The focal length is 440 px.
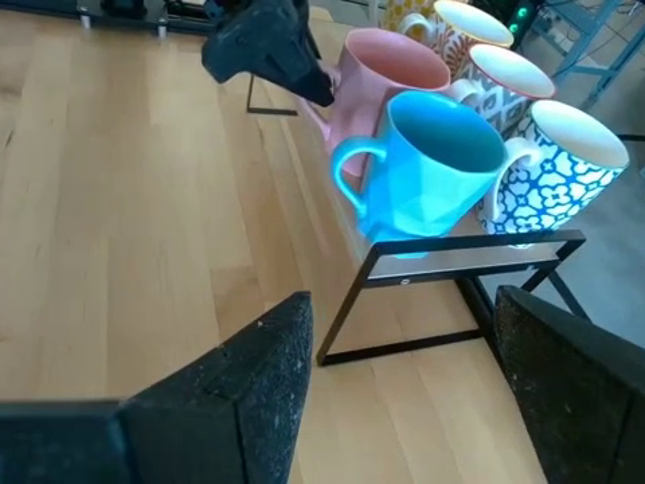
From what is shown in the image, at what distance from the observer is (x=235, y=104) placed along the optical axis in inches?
25.79

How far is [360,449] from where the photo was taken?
382 millimetres

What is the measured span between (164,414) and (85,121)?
0.60 metres

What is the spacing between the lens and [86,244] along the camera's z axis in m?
0.45

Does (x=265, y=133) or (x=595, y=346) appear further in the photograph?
(x=265, y=133)

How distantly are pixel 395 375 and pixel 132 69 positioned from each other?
0.56m

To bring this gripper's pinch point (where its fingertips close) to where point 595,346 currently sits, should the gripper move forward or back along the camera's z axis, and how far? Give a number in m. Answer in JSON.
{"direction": "back", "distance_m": 0.040}

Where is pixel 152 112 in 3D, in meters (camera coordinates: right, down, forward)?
(-0.224, -0.172, 0.596)

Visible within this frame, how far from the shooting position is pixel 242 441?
0.07m

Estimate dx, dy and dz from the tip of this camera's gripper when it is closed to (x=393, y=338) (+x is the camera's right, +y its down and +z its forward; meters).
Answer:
(0.057, 0.084, 0.356)

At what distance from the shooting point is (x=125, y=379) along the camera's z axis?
1.223 feet

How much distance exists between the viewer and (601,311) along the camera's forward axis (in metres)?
1.72

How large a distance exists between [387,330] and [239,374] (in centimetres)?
41.6

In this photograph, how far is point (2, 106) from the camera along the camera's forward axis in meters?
0.53

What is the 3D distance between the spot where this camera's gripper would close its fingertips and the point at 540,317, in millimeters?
36

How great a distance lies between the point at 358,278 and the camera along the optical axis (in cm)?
32.2

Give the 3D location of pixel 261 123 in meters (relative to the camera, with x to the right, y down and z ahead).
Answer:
(-0.087, -0.172, 0.642)

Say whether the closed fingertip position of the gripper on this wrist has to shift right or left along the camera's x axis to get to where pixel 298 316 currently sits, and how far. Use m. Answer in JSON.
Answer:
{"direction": "left", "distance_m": 0.023}

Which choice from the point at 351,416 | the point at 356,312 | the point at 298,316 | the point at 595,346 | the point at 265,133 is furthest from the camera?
the point at 265,133

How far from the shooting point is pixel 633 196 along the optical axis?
2.40 meters

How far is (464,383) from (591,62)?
11.324ft

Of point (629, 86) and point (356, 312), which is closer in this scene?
point (356, 312)

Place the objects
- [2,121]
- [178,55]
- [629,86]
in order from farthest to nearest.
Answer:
[629,86]
[178,55]
[2,121]

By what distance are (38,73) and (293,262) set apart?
422 millimetres

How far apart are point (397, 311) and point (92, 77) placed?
0.51 m

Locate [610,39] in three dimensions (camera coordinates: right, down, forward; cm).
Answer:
(216.2, -151.8, 310.7)
